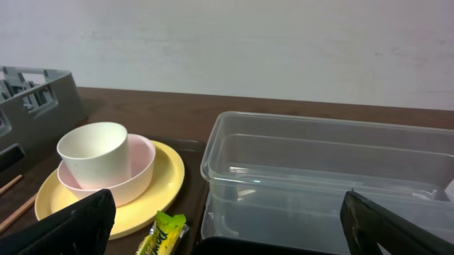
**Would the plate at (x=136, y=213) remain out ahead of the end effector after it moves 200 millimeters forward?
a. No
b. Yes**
a

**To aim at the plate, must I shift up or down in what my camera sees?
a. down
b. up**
a

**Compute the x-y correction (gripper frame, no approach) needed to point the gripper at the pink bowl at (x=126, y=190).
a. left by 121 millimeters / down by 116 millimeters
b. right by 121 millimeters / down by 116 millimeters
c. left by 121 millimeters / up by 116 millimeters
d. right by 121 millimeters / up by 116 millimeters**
a

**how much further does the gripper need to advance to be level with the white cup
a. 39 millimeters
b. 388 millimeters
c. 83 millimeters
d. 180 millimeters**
d

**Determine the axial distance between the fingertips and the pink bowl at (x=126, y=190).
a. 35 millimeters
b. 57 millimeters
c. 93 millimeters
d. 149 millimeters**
d

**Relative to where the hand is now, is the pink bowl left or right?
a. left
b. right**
a

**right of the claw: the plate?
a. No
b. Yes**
a

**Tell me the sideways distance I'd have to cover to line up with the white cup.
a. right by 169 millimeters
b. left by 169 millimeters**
b

